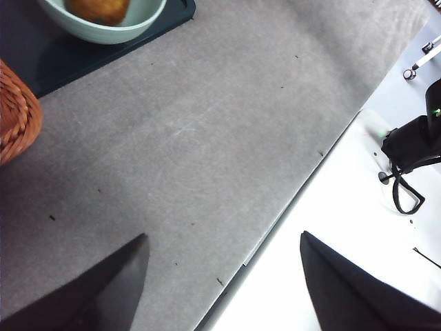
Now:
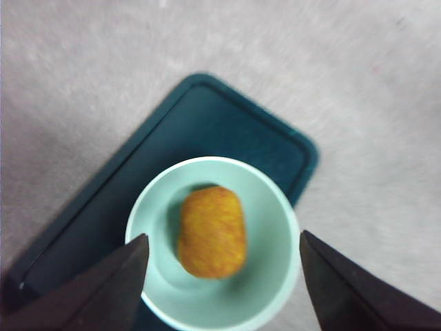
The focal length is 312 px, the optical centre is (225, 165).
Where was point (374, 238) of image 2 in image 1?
[220, 73]
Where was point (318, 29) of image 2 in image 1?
out of view
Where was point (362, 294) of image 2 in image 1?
on the gripper
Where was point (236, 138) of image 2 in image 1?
out of view
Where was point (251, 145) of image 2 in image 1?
out of view
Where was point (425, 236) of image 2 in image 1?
[258, 87]
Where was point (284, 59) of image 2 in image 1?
out of view
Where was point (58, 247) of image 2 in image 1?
out of view
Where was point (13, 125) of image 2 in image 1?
out of view
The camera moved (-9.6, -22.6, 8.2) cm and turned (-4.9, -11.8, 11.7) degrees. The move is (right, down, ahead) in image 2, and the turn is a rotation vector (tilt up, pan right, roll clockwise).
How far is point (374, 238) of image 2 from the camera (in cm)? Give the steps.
Same point in image 1: (220, 73)
Lens distortion: small
Corrected for the turn = (220, 73) rotated by (4.9, 11.8, -11.7) degrees = (263, 38)
Parallax in y = 38 - 238 = -200 px
Pixels from centre = 38 - 165 = -127 px
Depth = (focal length · move down - pixels from centre · move ahead) / parallax = (312 · (-22.6) - (-127) · 8.2) / (-200) = (-7051.2 - (-1041.4)) / (-200) = -6009.8 / (-200) = 30.0 cm
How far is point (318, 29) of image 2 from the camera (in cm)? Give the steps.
Same point in image 1: out of view, so can't triangulate
Depth by eye ≈ 39.1 cm
